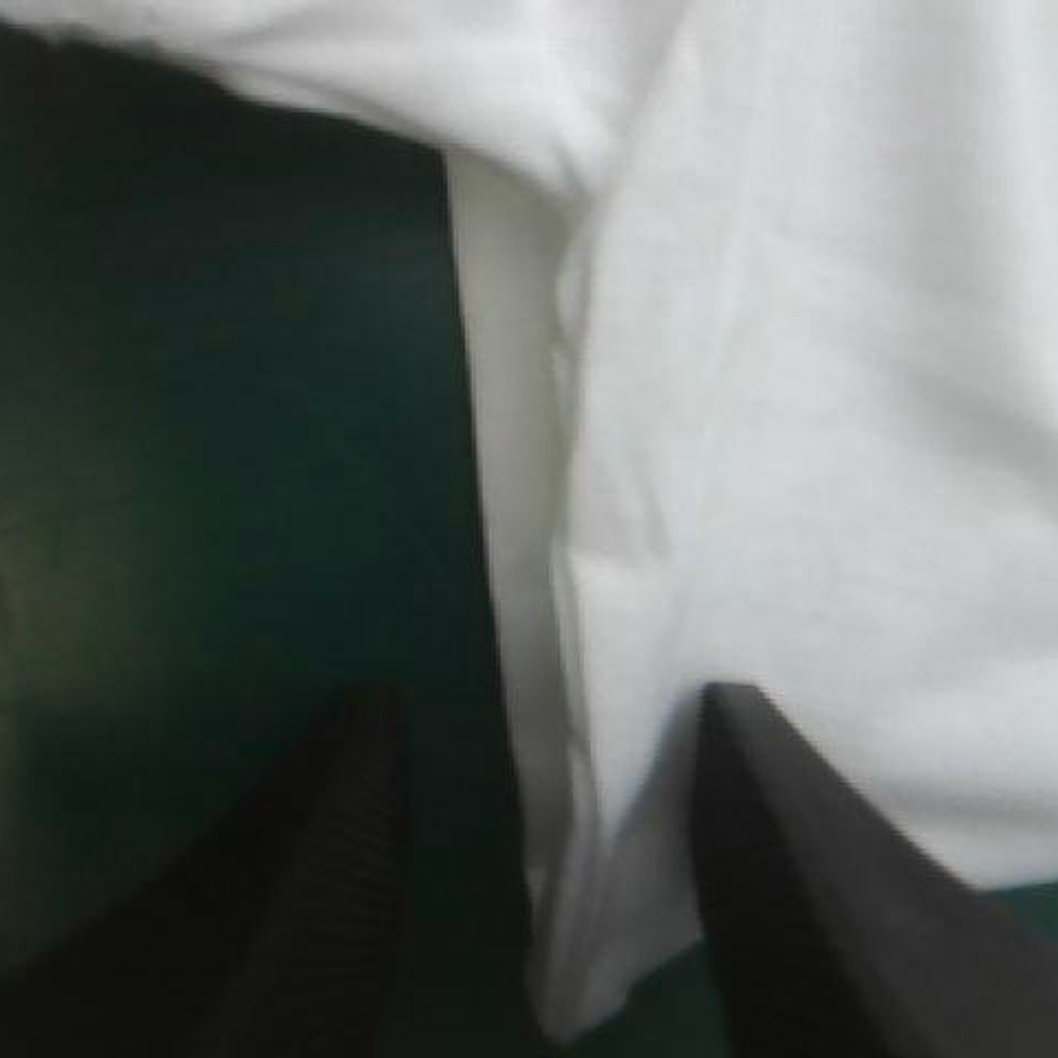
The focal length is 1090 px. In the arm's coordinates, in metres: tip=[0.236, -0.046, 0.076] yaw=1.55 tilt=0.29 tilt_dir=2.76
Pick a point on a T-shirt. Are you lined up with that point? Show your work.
T-shirt: at (860, 298)
Where the gripper would land: (560, 760)
Error right in the image ≈ 0.034 m
Error up in the image ≈ 0.049 m
Image right, in the arm's axes = (cos(yaw), sin(yaw)) = (cos(1.55), sin(1.55)) = (0.021, 1.000)
Image up, in the arm's axes = (-sin(yaw), cos(yaw)) = (-1.000, 0.021)
Move = error right * image right + error up * image up = 0.034 * (0.021, 1.000) + 0.049 * (-1.000, 0.021) = (-0.048, 0.035) m
Goal = tip + move = (0.236, -0.046) + (-0.048, 0.035) = (0.188, -0.011) m
Distance to move = sqrt((-0.048)^2 + 0.035^2) = 0.059 m
Lined up (within 0.02 m)? 0.059 >= 0.02, so no
